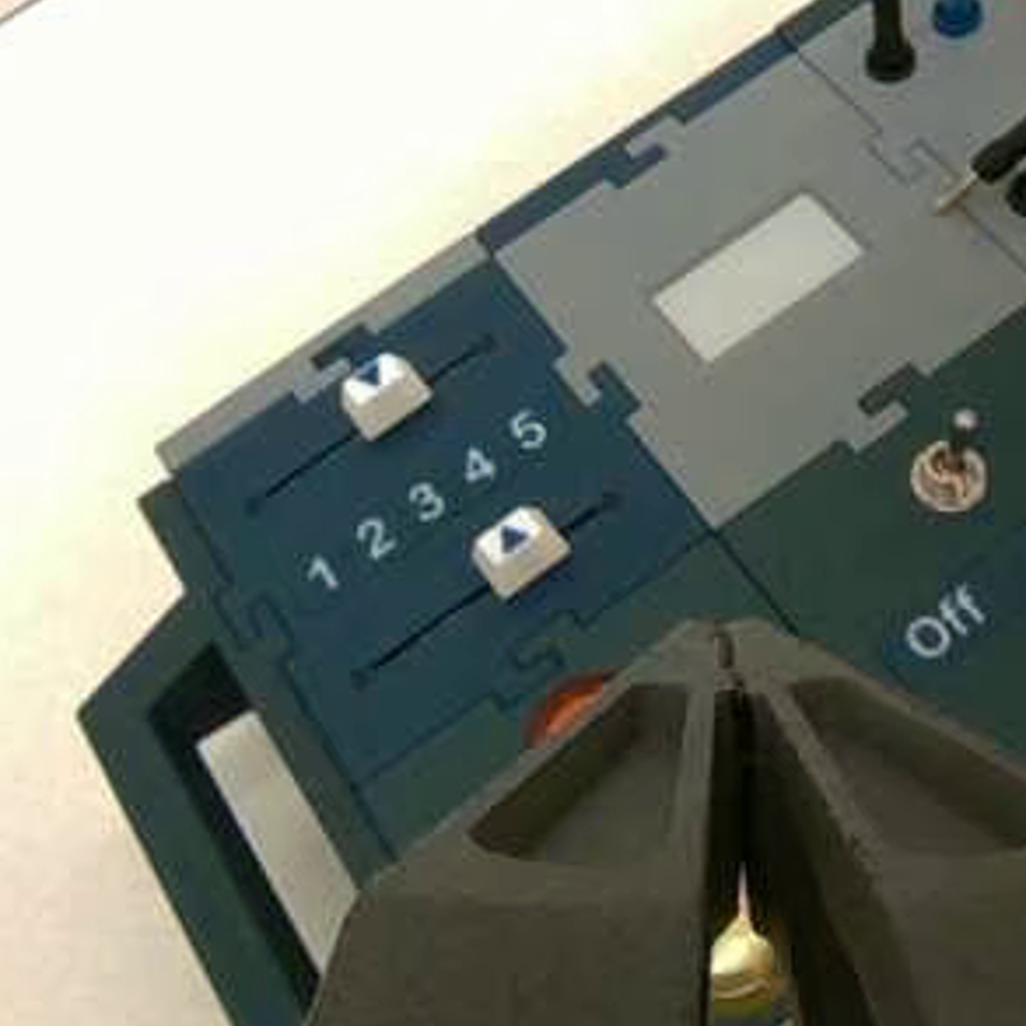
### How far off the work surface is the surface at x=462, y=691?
0.089 m.

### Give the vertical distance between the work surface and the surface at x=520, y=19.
0.000 m.

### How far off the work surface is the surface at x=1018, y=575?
0.088 m.

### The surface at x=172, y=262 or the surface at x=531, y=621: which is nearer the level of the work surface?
The surface at x=172, y=262.

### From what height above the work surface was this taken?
0.414 m.

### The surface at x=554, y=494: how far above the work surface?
0.088 m.

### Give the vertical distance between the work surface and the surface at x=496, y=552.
0.098 m.

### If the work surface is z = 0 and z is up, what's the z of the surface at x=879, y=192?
0.088 m.

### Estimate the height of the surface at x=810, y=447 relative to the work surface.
0.088 m.

